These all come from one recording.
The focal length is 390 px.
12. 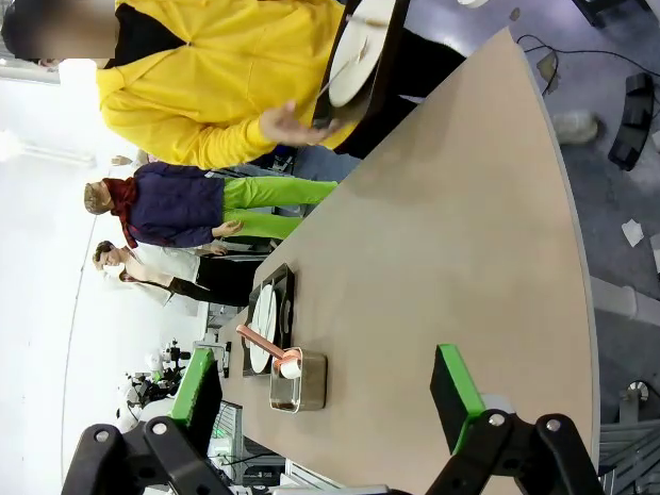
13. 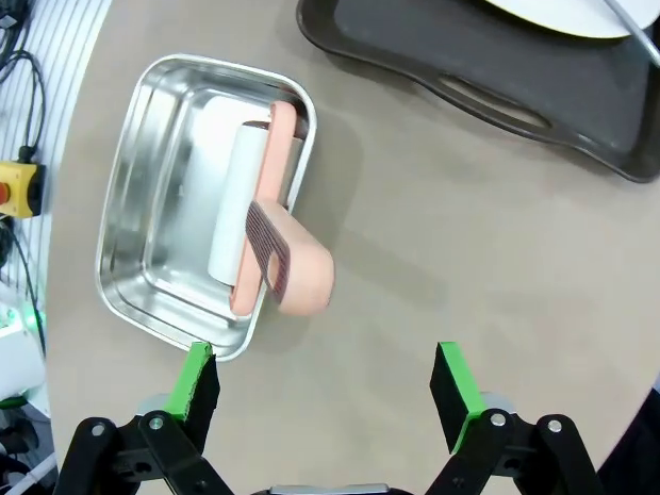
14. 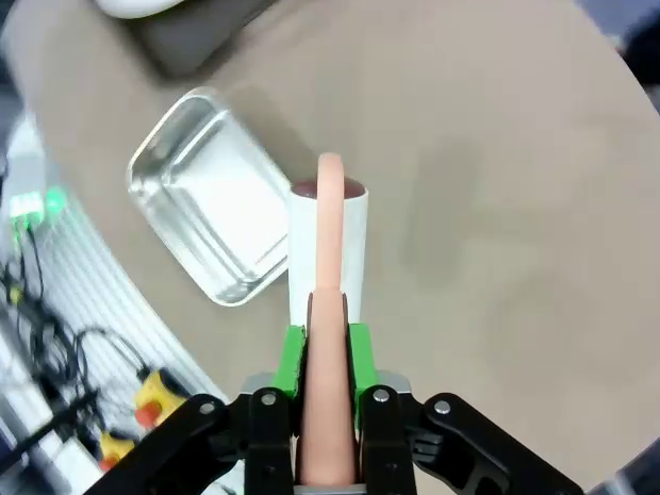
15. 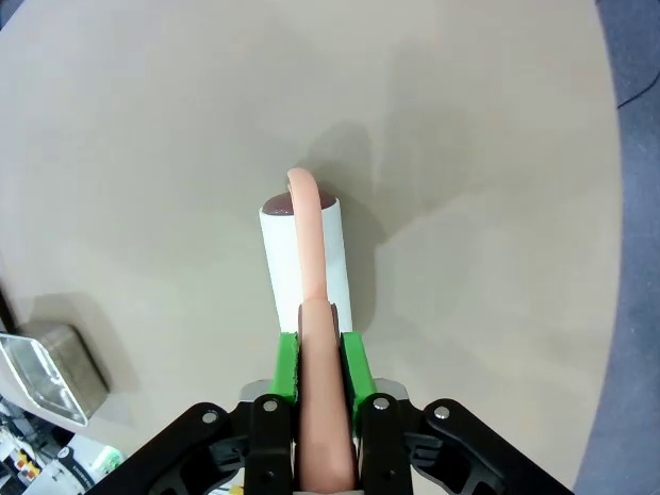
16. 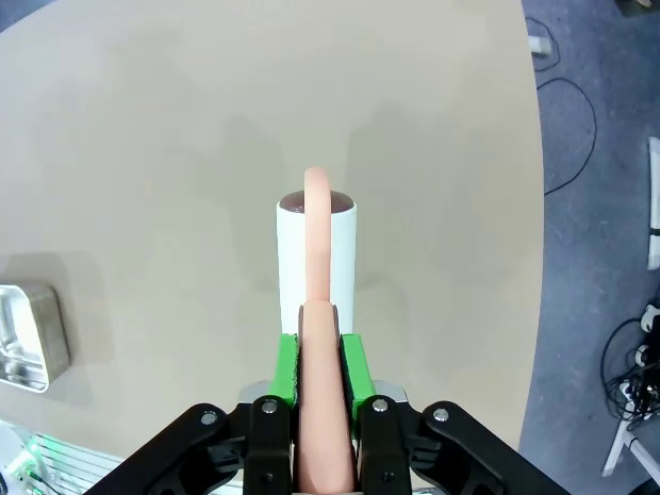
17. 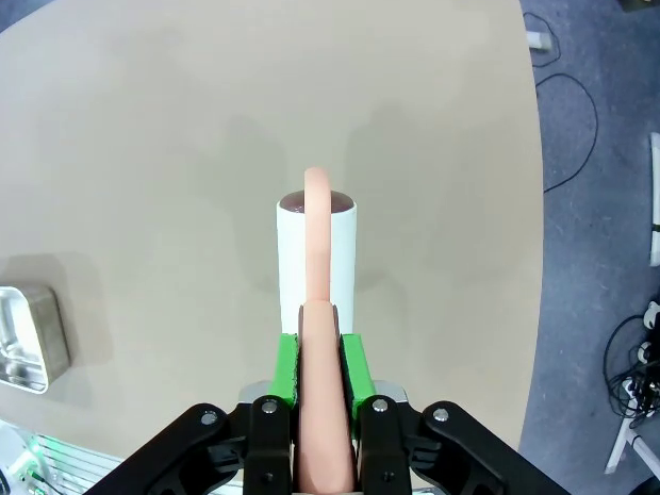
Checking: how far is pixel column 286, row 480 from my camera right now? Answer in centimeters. 7.5 centimetres
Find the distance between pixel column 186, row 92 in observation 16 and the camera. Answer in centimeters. 32.5 centimetres
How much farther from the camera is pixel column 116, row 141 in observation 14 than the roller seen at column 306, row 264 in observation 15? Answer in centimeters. 24.0 centimetres
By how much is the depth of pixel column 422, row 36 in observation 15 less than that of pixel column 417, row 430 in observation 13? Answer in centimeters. 10.6 centimetres
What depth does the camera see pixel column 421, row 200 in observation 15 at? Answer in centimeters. 21.7 centimetres
